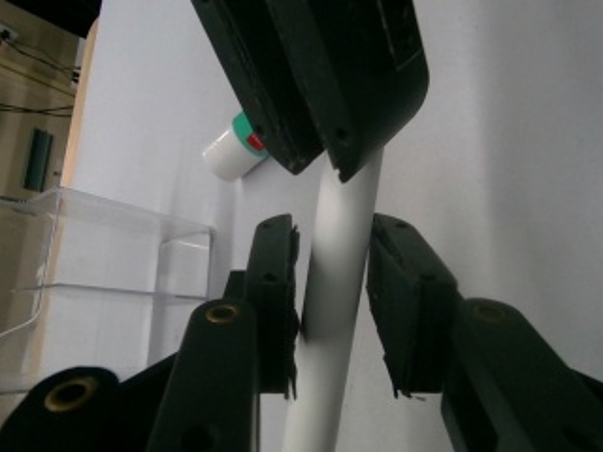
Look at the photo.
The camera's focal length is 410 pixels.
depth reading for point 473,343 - 63 mm
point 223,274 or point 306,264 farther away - Point 223,274
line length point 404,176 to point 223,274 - 113 mm
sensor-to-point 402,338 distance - 77 mm
